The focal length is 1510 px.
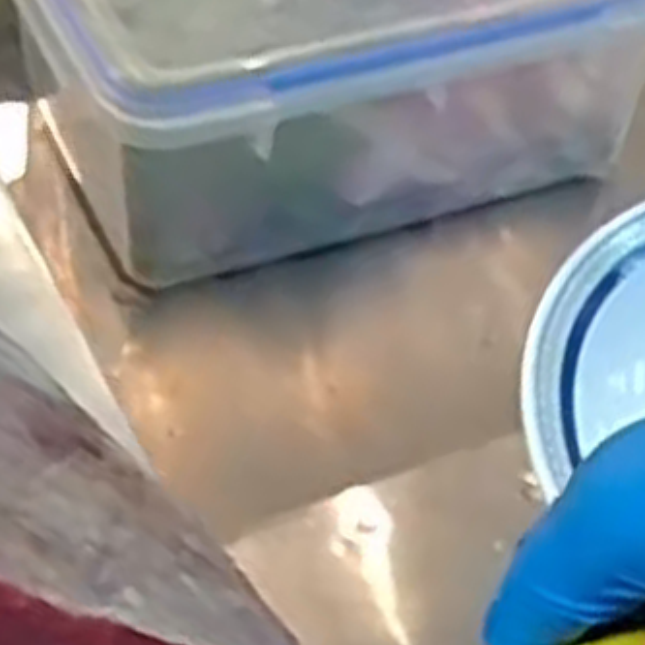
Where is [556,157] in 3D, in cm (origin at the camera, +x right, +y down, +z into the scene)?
(12.1, -8.5, 77.0)

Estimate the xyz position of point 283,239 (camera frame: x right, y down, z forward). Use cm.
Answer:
(-1.8, -3.9, 70.8)

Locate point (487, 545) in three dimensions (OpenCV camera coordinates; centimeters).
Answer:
(6.7, 9.0, 61.9)

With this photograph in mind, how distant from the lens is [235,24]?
65.4cm

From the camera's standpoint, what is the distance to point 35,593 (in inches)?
8.87

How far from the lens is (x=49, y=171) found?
74.7cm

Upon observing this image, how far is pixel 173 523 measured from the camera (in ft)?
1.004

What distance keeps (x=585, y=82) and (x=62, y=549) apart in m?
0.550

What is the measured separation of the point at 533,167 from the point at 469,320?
8.8 centimetres

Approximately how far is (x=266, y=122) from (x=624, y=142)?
0.781 ft

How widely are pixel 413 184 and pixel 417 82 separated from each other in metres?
0.092

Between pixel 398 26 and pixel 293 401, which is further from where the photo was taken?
pixel 293 401

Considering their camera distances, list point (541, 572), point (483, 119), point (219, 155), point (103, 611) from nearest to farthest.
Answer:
point (103, 611)
point (541, 572)
point (219, 155)
point (483, 119)

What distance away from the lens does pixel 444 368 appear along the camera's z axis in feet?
2.600

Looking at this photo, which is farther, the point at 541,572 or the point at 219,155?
the point at 219,155

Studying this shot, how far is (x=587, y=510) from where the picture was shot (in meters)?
0.355

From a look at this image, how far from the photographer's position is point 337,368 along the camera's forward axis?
0.765 m

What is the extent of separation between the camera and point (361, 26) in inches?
26.26

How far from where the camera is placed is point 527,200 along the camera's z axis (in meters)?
0.779

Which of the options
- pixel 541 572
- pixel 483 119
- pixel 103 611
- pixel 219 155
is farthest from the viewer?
pixel 483 119

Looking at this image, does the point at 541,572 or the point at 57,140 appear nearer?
the point at 541,572

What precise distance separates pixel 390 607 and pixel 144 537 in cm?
33.6

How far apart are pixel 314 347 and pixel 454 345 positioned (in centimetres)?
7.9
